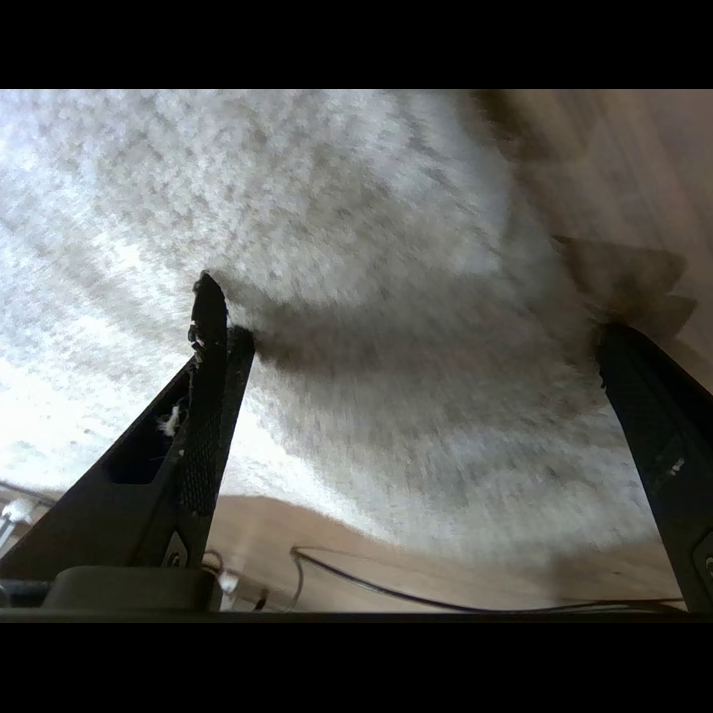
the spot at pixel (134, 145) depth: 4.9 inches.
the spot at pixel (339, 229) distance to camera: 5.0 inches.
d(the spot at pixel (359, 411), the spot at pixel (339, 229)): 3.7 inches.
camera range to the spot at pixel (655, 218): 3.8 inches.
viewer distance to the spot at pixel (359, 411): 8.0 inches.
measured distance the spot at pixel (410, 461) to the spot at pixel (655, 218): 6.1 inches.
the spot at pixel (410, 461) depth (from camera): 8.8 inches.
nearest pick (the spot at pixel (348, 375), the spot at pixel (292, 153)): The spot at pixel (292, 153).
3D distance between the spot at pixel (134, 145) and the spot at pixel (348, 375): 4.0 inches.
